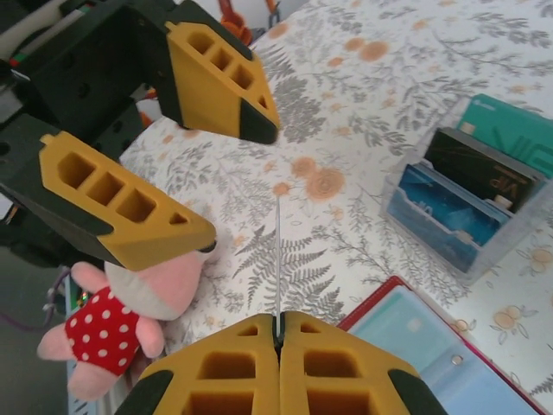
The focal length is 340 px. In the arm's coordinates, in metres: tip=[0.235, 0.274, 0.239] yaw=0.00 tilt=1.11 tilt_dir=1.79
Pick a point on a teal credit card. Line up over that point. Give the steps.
Teal credit card: pixel (510, 129)
Spot straight below the gripper: (399, 400)
Offset right in the picture ≈ 0.130 m
Offset up in the picture ≈ 0.175 m
Picture right, in the arm's axes = (cos(yaw), sin(yaw)) = (cos(0.00), sin(0.00)) = (1.000, 0.000)
Picture up, in the arm's axes = (-sin(yaw), cos(yaw)) = (0.000, 1.000)
Move = offset right · picture right + offset up · picture up = 0.130 · (1.000, 0.000) + 0.175 · (0.000, 1.000) = (0.130, 0.175) m
Goal = tip + move = (0.235, 0.274) + (0.130, 0.175) = (0.365, 0.449) m
Distance to move = √(0.130² + 0.175²) = 0.218 m
Lined up already (within 0.02 m)? 0.218 ≥ 0.02, so no
